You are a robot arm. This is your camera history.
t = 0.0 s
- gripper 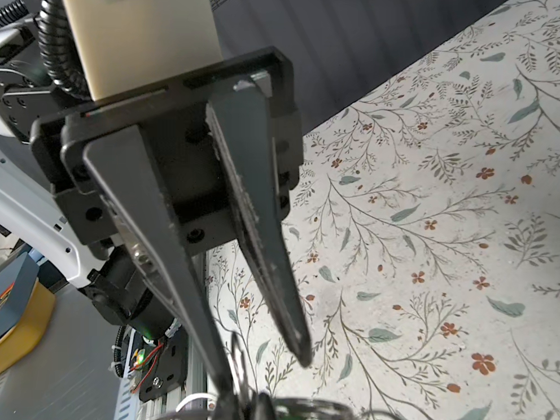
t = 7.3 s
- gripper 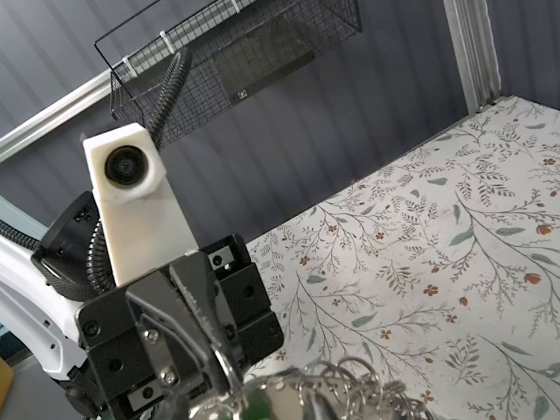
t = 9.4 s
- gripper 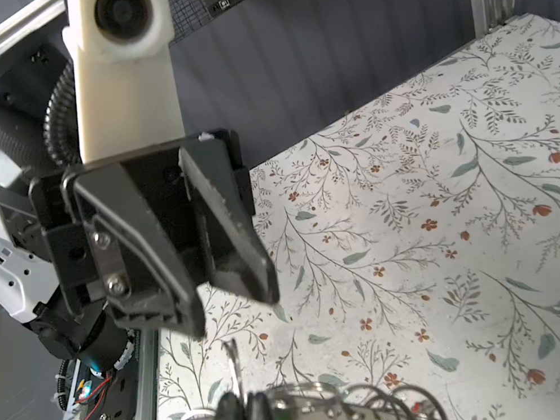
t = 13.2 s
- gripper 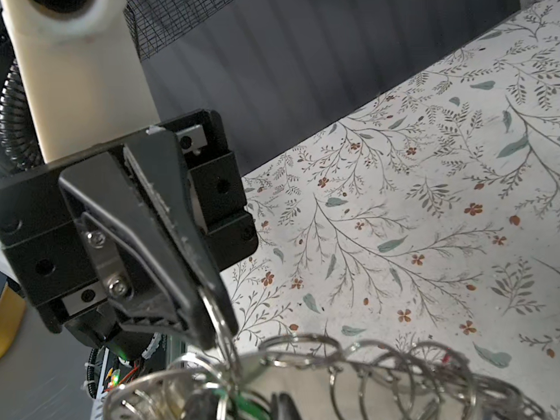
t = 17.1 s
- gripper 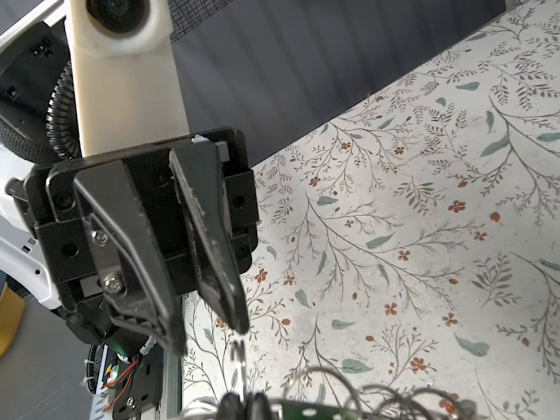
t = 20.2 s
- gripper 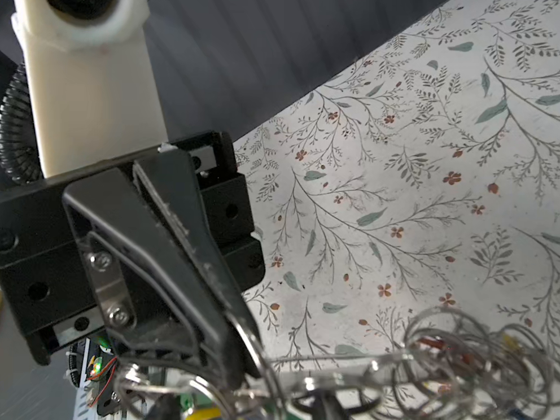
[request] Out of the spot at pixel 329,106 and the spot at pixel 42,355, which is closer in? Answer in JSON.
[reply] {"value": "spot at pixel 42,355"}
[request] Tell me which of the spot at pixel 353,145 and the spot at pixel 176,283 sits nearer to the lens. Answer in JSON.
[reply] {"value": "spot at pixel 176,283"}
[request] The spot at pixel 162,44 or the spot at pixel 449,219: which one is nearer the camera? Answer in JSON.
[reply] {"value": "spot at pixel 449,219"}
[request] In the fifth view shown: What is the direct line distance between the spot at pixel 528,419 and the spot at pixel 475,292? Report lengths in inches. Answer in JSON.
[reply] {"value_in": 4.1}
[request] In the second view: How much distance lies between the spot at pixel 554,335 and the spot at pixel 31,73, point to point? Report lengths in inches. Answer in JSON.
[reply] {"value_in": 30.8}
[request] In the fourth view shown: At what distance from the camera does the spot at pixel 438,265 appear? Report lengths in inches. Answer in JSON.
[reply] {"value_in": 16.0}
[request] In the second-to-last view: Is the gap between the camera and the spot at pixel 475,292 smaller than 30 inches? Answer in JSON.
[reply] {"value": true}
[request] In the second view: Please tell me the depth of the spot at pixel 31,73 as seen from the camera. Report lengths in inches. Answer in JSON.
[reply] {"value_in": 23.4}
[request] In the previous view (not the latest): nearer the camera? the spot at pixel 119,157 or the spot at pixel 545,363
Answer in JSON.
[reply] {"value": "spot at pixel 119,157"}
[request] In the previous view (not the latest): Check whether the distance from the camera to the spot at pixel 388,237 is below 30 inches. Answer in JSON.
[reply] {"value": true}
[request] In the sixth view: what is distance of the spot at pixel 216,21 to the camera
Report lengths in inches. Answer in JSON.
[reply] {"value_in": 23.4}
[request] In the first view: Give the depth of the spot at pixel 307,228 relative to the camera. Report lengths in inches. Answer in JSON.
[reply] {"value_in": 20.8}
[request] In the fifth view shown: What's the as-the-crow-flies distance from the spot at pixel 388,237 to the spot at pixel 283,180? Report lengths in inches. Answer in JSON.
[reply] {"value_in": 8.8}
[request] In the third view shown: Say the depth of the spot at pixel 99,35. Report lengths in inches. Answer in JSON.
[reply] {"value_in": 5.5}
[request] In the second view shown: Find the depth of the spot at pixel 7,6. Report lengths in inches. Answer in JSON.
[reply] {"value_in": 21.5}
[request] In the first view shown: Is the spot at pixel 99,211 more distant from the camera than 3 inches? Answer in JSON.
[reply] {"value": true}
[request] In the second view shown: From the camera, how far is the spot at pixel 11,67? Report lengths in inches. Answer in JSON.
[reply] {"value_in": 22.9}
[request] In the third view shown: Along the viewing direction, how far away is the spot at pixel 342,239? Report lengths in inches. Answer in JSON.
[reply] {"value_in": 19.7}
